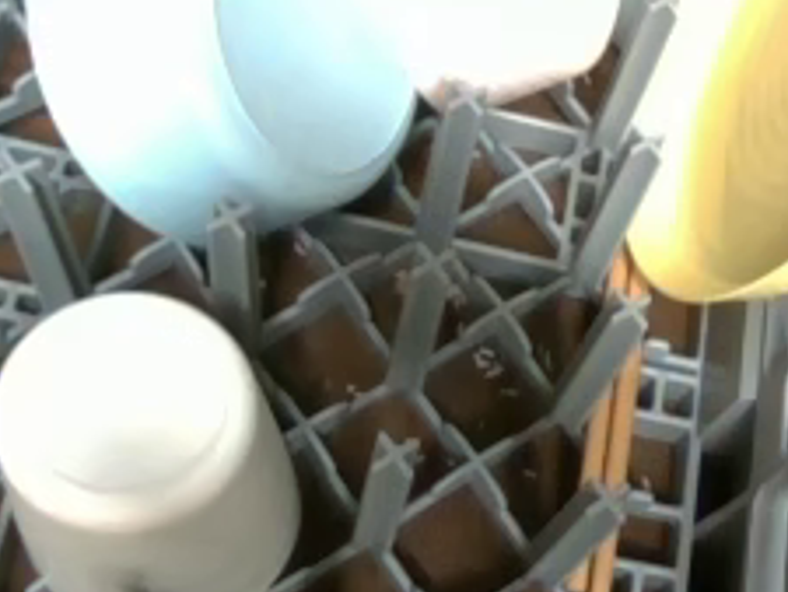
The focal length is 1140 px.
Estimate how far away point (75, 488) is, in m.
0.241
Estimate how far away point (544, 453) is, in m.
0.372
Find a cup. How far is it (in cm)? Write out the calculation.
Pixel: (138, 443)
Opposite edges: (14, 519), (267, 414)
Apparent size = √((267 - 14)² + (519 - 414)²) = 274 px
True size ≈ 5.9 cm
Distance = focal length × true size / apparent size = 1140 × 5.9 / 274 = 24.5 cm
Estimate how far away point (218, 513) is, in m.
0.259
